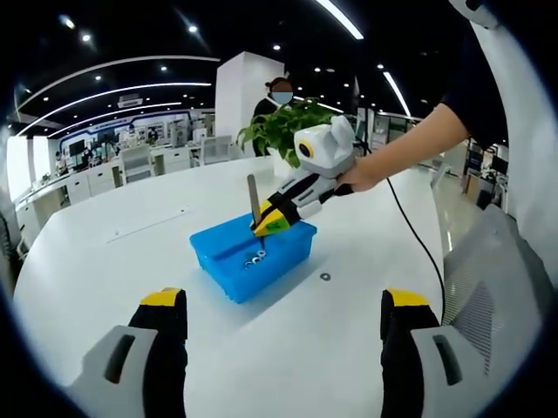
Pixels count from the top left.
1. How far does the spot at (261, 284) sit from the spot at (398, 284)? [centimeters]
20.9 centimeters
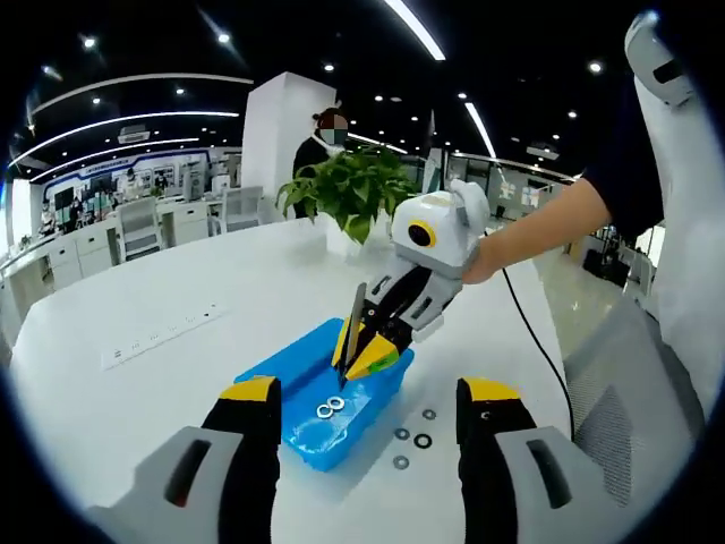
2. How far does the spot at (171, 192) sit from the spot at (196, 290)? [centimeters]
560.8 centimeters
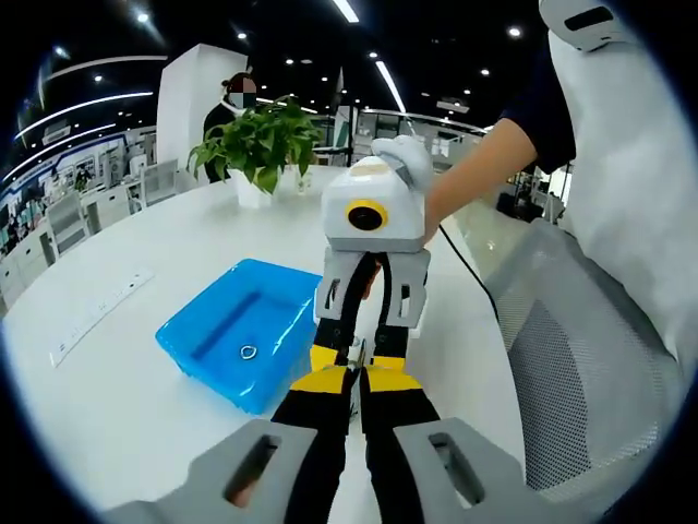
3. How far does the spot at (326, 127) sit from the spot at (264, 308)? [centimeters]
562.5 centimeters
